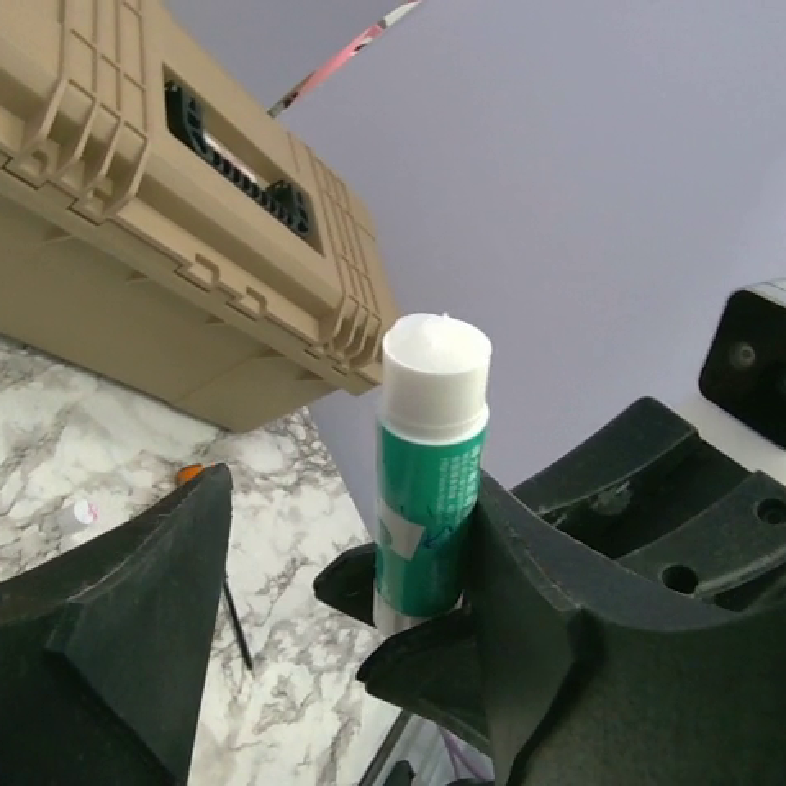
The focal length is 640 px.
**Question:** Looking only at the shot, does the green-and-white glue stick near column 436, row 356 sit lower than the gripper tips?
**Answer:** No.

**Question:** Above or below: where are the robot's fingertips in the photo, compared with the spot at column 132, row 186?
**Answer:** Below.

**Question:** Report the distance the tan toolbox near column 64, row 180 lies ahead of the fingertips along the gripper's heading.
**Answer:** 9.4 in.

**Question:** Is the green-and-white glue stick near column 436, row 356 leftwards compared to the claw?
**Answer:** No.

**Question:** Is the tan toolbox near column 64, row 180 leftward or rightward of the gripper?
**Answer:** Left.

